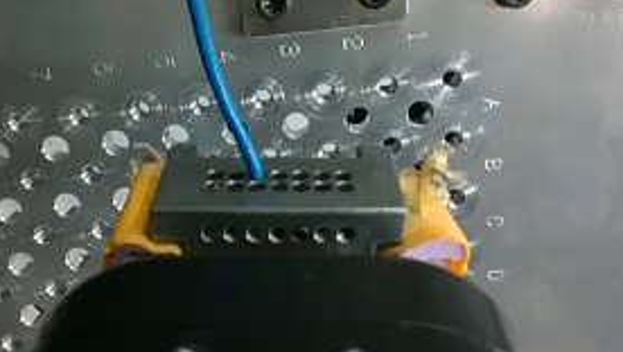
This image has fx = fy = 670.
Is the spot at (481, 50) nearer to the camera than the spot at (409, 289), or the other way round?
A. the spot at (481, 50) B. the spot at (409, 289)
B
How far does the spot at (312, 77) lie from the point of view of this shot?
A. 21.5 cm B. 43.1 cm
A
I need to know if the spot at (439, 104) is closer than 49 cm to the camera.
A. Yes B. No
A
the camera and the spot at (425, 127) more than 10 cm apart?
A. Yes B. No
A
